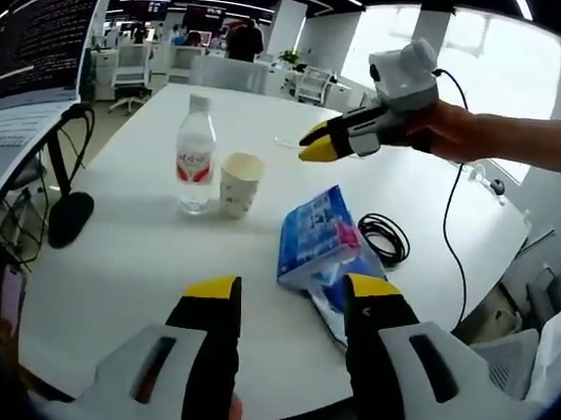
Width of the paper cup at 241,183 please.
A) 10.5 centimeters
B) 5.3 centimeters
B

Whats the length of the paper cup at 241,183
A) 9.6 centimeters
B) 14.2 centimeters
A

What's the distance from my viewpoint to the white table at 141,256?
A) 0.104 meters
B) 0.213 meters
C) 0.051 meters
B

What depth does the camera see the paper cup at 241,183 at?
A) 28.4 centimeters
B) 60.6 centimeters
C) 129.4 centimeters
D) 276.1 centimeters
A

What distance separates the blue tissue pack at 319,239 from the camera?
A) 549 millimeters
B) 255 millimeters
B

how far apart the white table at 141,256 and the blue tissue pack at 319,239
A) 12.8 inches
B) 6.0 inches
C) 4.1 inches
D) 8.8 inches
D

